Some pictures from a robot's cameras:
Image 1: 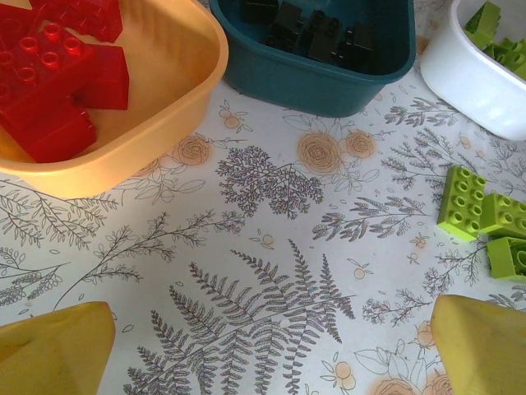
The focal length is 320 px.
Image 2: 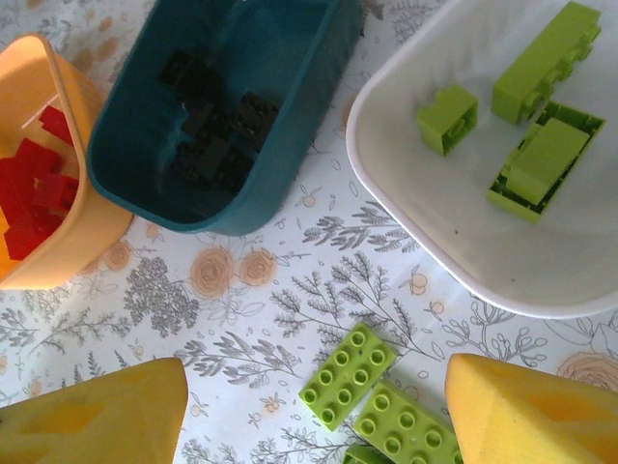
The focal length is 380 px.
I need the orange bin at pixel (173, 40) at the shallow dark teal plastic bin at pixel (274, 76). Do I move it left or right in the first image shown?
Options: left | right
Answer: right
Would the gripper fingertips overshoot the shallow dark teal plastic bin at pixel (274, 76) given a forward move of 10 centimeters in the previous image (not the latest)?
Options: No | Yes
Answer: No
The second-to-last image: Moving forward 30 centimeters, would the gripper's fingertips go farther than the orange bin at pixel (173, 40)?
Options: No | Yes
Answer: Yes
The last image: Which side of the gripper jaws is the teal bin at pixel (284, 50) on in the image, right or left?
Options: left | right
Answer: left
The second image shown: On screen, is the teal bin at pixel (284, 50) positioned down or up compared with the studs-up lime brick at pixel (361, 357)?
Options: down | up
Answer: up
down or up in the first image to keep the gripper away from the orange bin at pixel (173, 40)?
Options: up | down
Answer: down
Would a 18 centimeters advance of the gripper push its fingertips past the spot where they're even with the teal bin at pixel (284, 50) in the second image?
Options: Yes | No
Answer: No
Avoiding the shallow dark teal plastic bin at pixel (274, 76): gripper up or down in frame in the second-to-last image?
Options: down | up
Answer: down
